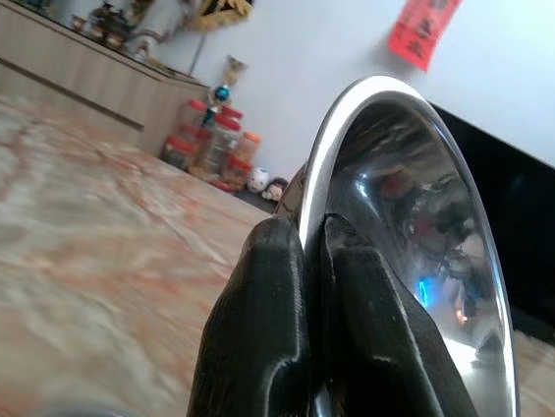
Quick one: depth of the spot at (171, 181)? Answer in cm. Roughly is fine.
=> Close to 84 cm.
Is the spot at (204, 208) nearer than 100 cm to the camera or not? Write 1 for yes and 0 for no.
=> 1
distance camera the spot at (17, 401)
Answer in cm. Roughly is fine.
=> The camera is 26 cm from the spot at (17, 401).
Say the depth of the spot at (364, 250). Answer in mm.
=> I'd estimate 76 mm.
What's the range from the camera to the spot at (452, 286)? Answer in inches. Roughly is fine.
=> Depth: 8 in.
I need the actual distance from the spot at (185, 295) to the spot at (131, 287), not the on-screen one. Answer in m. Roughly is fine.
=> Around 0.07 m, point to point.
